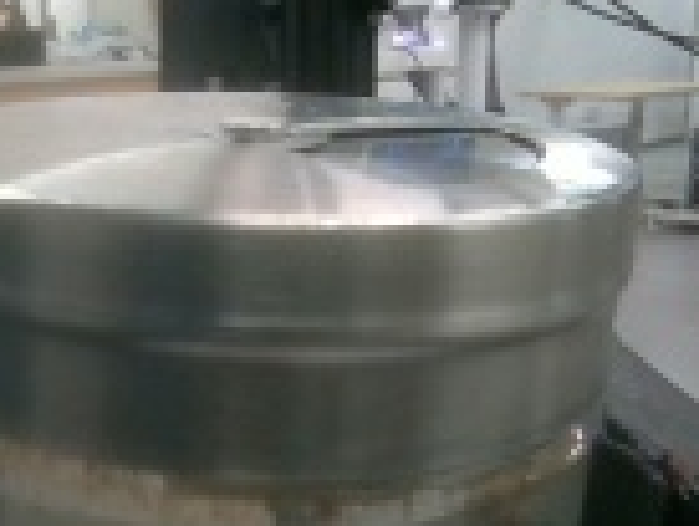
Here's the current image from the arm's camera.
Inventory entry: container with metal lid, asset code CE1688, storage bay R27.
Quick one: depth of the spot at (186, 344)? Measure in inches.

2.1 in, roughly.

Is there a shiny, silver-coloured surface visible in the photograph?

Yes, there is.

How far into the scene is the spot at (267, 416), counting from the camera? Measure in inches.

2.1 in.

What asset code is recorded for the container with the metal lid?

CE1688

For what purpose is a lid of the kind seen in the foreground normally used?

It is normally used to close a container and protect its contents.

How far away from the viewer does the jar at (252, 518) sit? Measure in inches.

Depth: 2.2 in.

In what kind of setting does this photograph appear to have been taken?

It appears to have been taken indoors, in a room resembling a workshop or laboratory.

